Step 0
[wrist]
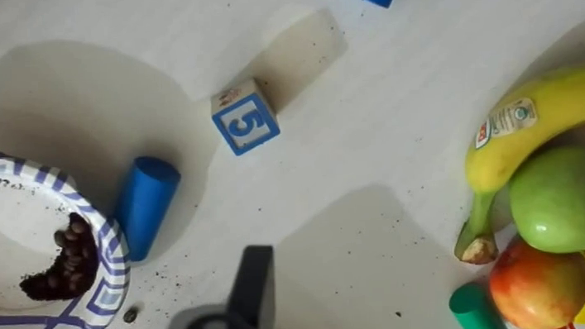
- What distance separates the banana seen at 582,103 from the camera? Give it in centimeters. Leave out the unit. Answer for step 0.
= 36.9
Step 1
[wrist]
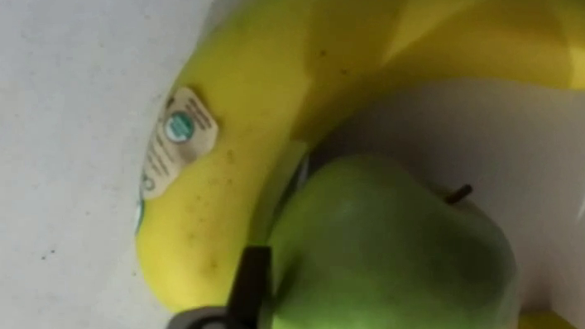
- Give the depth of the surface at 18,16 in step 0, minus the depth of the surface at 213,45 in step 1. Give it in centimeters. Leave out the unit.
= 18.3
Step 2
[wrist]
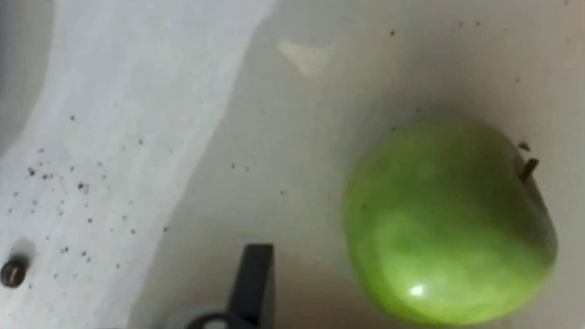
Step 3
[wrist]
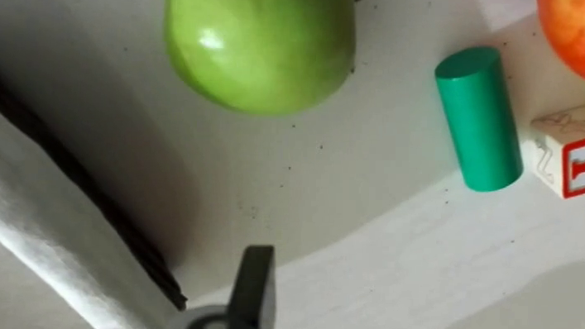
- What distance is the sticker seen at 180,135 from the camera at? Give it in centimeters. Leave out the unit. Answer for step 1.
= 15.7
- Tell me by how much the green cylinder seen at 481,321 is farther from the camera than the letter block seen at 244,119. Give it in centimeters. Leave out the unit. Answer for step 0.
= 9.0
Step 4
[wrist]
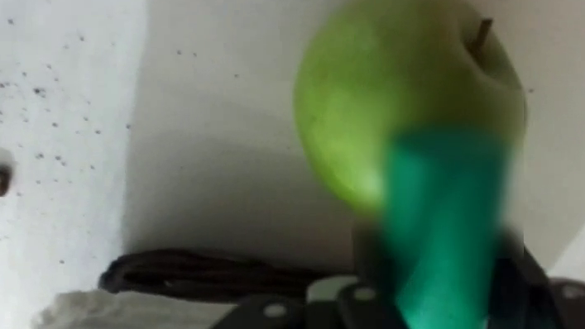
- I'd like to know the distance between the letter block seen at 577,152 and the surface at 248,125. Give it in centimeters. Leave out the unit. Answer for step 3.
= 15.1
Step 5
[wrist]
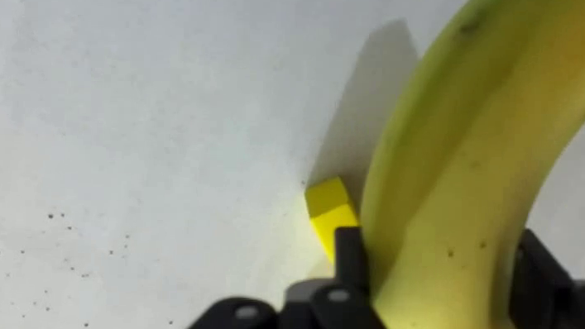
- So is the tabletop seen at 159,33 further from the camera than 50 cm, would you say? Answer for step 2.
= No
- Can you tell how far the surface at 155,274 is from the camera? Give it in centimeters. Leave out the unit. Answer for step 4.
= 22.9
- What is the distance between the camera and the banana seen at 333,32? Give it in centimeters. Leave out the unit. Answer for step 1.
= 15.8
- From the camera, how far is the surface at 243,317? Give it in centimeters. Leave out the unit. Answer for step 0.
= 12.4
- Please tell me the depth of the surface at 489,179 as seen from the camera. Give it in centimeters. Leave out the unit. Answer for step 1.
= 21.2
